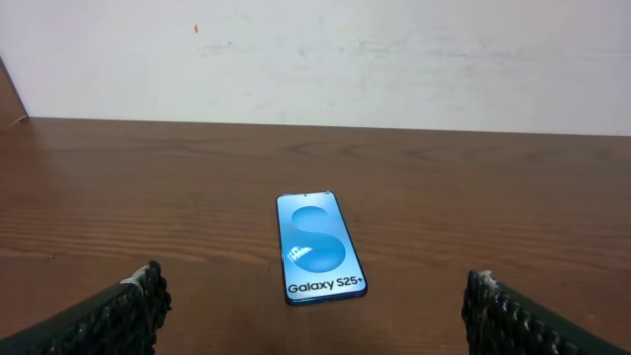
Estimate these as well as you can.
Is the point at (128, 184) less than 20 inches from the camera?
yes

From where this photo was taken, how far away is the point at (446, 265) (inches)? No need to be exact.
~13 inches

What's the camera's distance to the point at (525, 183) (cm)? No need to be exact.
~46 centimetres

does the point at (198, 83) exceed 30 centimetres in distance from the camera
yes

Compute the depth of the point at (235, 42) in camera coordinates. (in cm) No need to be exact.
~54 centimetres

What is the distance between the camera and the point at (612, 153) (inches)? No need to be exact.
~22 inches

